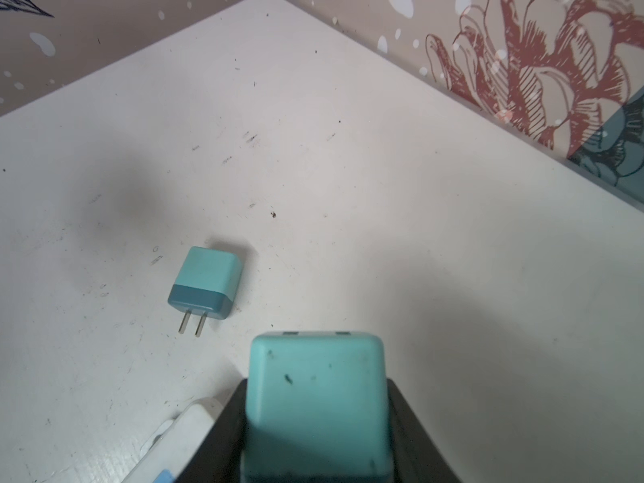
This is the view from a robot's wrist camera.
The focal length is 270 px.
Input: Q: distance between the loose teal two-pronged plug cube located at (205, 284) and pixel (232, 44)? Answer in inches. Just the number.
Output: 13.4
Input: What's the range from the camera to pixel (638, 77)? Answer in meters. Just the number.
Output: 0.252
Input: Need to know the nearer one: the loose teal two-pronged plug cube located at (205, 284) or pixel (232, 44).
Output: loose teal two-pronged plug cube located at (205, 284)
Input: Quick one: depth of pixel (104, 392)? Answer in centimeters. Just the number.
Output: 19.4
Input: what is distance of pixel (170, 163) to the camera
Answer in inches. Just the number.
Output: 11.2
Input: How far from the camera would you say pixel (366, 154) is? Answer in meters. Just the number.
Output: 0.293
